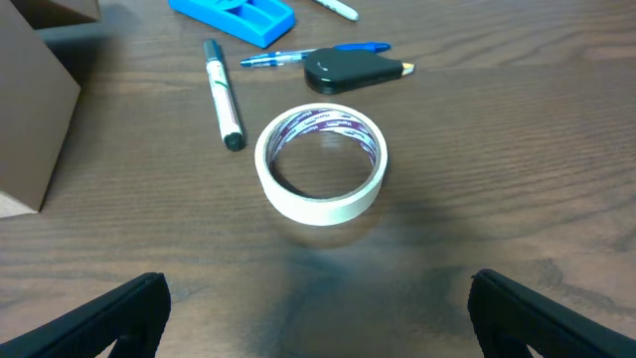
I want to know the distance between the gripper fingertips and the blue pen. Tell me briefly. It's 0.258 m.
